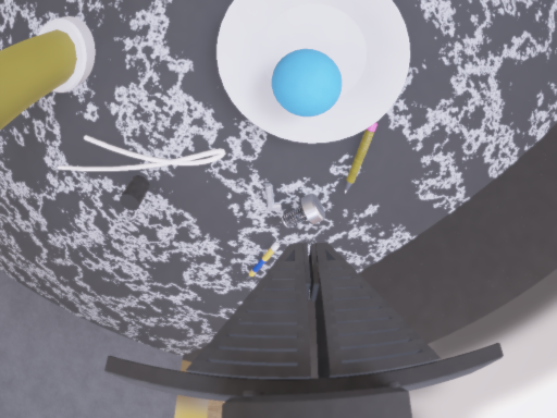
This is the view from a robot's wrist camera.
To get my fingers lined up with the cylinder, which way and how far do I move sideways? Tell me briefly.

Around 0.196 m left.

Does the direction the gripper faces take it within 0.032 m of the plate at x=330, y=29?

No

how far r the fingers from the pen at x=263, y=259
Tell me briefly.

About 0.334 m from the pen at x=263, y=259.

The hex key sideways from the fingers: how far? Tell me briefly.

About 0.023 m left.

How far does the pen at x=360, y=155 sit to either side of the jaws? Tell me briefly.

For the pen at x=360, y=155: 0.082 m right.

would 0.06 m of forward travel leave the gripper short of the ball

Yes

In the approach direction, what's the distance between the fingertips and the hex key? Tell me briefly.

About 0.192 m along the axis.

